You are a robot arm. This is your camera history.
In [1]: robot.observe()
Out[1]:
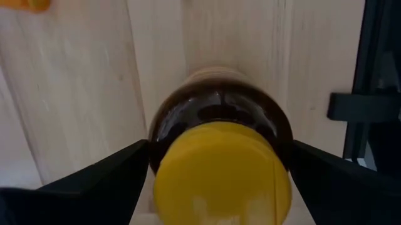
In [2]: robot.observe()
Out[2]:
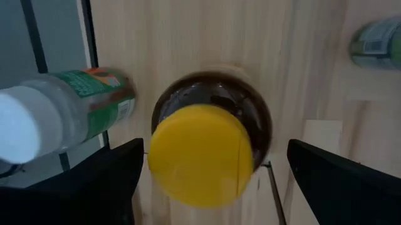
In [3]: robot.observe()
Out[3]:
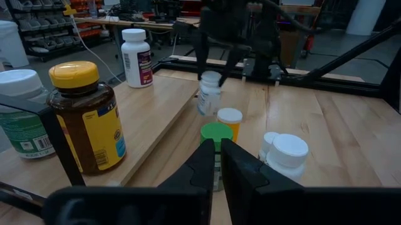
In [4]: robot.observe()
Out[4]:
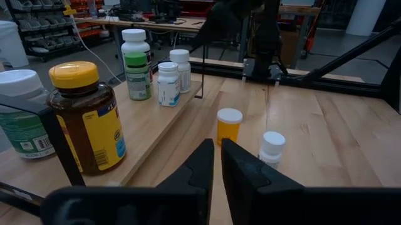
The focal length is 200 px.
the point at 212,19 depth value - 35 cm
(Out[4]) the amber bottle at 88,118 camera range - 22 cm
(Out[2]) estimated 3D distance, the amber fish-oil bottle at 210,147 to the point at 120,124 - 19 cm
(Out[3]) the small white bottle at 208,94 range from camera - 39 cm
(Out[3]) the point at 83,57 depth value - 331 cm
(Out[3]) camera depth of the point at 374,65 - 321 cm
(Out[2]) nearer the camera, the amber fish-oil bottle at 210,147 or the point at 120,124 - the amber fish-oil bottle at 210,147
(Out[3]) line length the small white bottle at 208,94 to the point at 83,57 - 363 cm
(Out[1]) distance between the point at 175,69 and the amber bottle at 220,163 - 14 cm
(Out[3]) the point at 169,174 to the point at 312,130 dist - 33 cm
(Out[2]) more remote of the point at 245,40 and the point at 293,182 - the point at 293,182
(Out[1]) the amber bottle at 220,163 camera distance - 7 cm
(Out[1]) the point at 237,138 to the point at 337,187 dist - 4 cm
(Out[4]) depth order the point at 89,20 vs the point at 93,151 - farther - the point at 89,20
